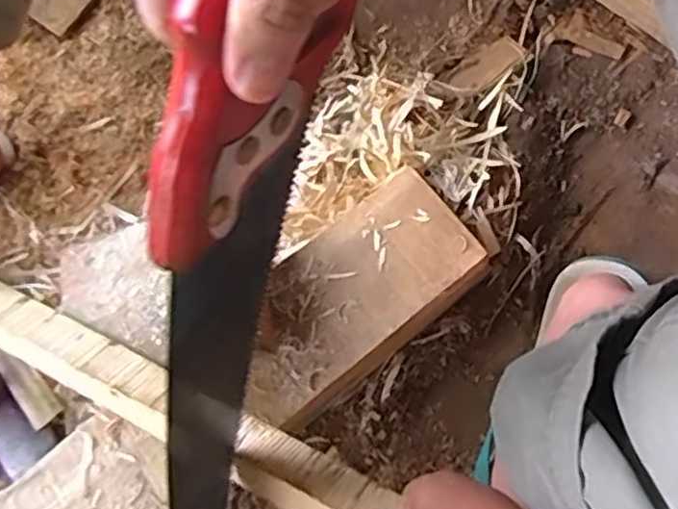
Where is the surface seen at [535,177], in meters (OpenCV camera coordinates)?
(0.164, -0.064, 0.552)

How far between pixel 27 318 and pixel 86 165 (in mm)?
180

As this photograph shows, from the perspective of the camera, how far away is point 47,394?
54.9cm

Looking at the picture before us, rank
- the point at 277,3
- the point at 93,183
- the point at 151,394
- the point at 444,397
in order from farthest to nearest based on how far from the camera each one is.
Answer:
the point at 93,183, the point at 444,397, the point at 151,394, the point at 277,3

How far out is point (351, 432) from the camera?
0.545 meters

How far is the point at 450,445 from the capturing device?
53.9 centimetres

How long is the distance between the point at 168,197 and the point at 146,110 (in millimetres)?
447

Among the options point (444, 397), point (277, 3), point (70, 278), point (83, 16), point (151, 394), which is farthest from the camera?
point (83, 16)

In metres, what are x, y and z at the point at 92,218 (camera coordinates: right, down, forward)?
(-0.195, -0.031, 0.598)

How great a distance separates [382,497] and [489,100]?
1.065 feet

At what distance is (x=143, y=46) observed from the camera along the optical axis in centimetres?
68.5

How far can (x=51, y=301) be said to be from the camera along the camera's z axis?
0.587 metres

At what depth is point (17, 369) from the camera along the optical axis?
22.06 inches

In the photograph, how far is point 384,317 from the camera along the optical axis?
500 mm

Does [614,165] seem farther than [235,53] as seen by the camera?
Yes

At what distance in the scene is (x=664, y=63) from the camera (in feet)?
1.799

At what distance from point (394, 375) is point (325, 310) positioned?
8.1 cm

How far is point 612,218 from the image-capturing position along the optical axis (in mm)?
554

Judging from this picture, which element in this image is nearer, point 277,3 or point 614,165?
point 277,3

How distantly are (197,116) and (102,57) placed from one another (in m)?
0.521

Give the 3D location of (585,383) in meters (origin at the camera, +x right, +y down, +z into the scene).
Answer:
(0.104, 0.054, 0.283)

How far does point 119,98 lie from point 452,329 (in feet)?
1.224

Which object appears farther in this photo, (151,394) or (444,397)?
(444,397)
